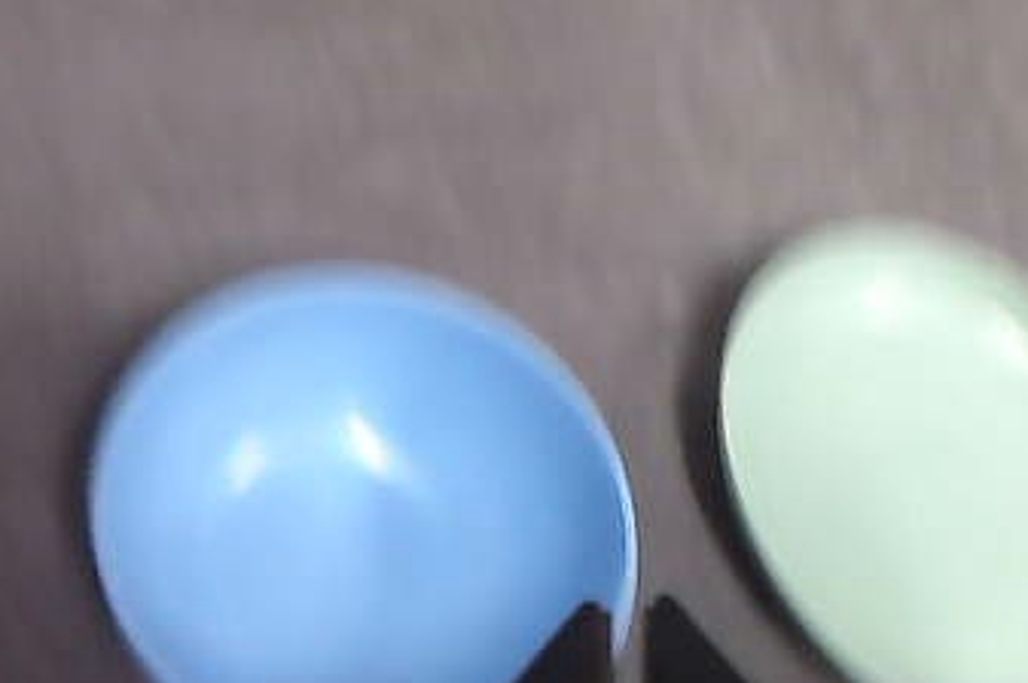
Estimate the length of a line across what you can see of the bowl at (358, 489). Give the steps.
Real size: about 13.5 cm
Edge pixels: (138, 660), (563, 367)
Size in pixels = sqrt((563 - 138)^2 + (660 - 367)^2) = 516 px
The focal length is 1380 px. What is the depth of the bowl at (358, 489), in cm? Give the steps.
Depth = focal length * real size / size in pixels = 1380 * 13.5 / 516 = 36.1 cm
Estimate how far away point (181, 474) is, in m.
0.360
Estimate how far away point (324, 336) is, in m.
0.382
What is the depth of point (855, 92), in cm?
60.5
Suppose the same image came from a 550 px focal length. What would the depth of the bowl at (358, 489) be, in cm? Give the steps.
Depth = focal length * real size / size in pixels = 550 * 13.5 / 516 = 14.4 cm
